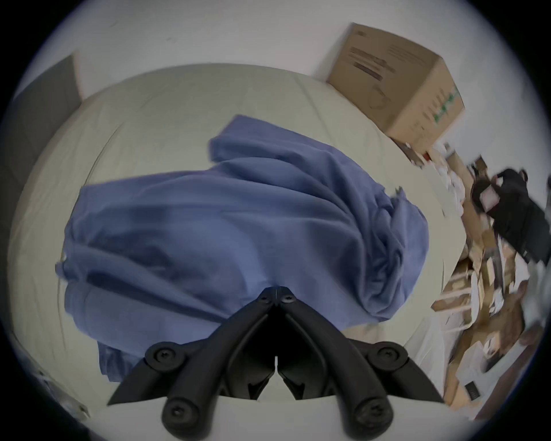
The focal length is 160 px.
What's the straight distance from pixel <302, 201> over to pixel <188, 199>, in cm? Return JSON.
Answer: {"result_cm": 13.7}
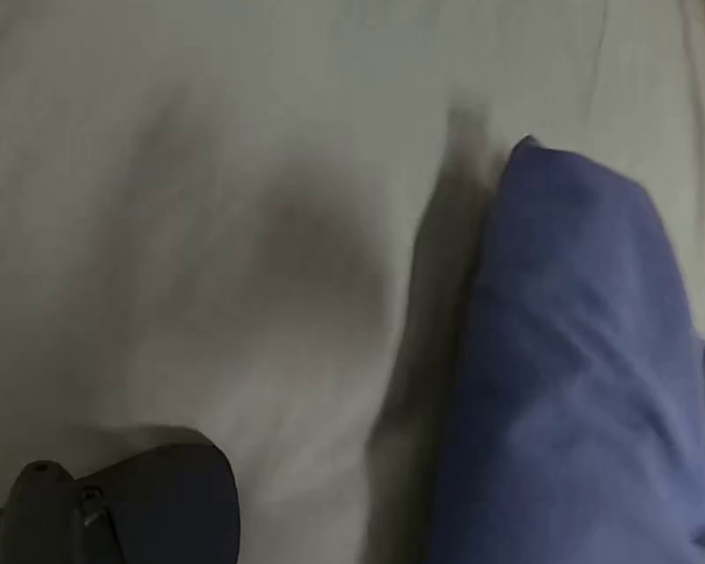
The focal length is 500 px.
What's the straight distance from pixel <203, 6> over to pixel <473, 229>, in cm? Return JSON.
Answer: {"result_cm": 9.7}
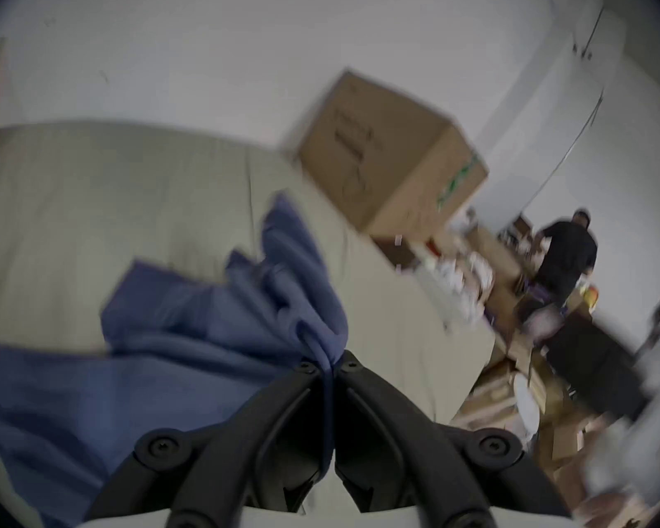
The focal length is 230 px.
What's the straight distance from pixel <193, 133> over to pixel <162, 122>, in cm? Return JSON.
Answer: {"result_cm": 13.7}
